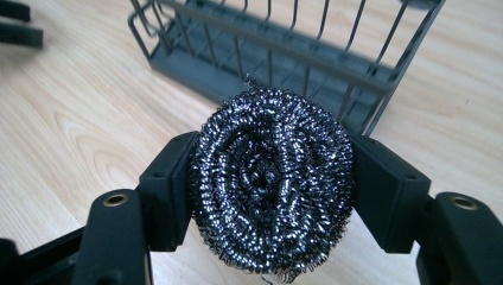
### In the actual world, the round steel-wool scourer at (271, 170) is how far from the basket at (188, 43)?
About 0.217 m apart.

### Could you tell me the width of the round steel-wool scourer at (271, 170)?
That'd be about 0.055 m.

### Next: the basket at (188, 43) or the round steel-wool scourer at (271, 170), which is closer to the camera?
The round steel-wool scourer is closest.

